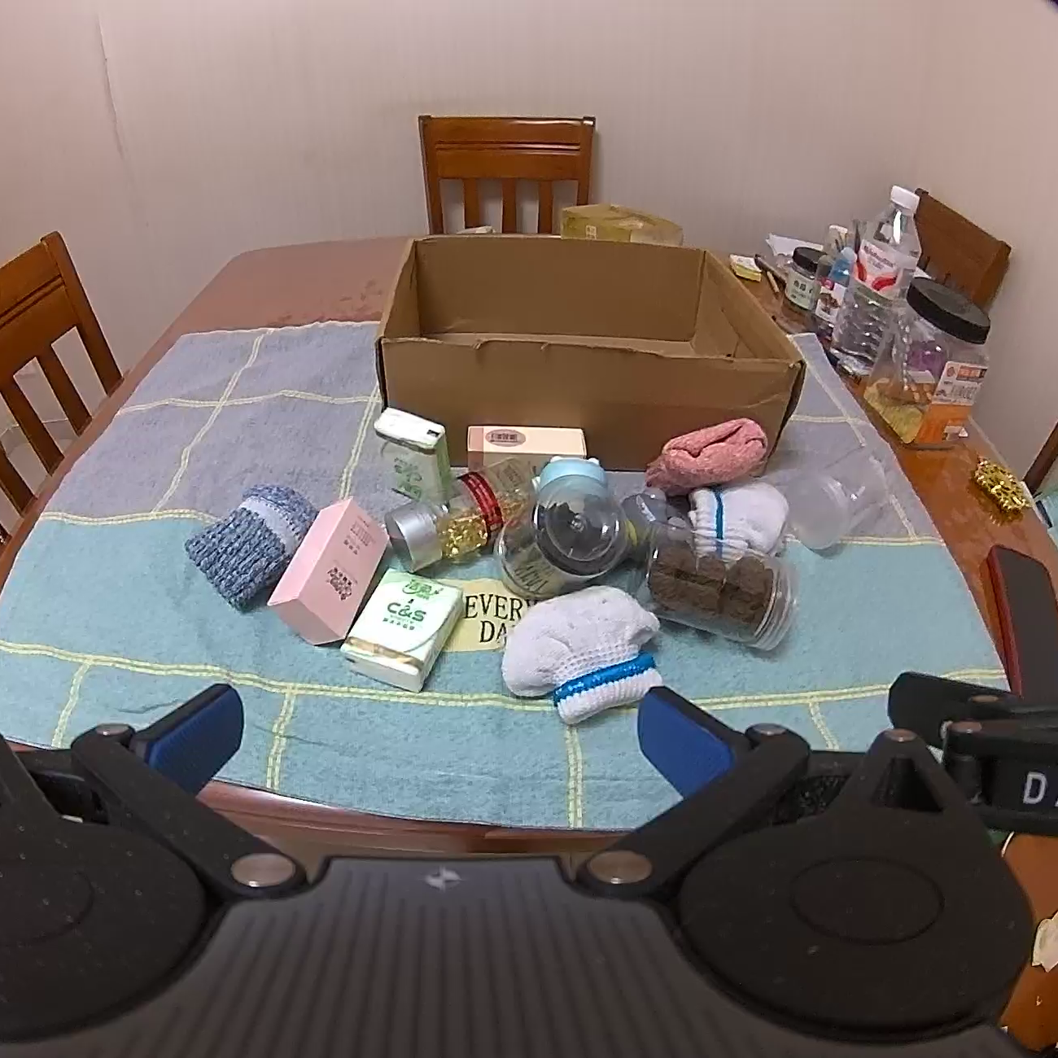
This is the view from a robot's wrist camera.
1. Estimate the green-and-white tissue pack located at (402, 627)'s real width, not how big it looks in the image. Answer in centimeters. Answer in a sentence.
The physical width of the green-and-white tissue pack located at (402, 627) comes out to 4.9 centimeters.
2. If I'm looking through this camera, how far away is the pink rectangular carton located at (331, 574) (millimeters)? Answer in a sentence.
Relative to the camera, the pink rectangular carton located at (331, 574) sits at a depth of 330 millimeters.
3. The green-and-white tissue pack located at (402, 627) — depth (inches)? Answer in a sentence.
The green-and-white tissue pack located at (402, 627) is at a depth of 12.7 inches.
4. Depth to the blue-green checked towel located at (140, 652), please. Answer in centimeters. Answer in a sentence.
The estimated depth of the blue-green checked towel located at (140, 652) from the camera is 33.8 centimeters.
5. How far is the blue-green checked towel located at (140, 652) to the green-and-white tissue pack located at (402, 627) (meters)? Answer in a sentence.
A string stretched from the blue-green checked towel located at (140, 652) to the green-and-white tissue pack located at (402, 627) would measure 0.167 meters.
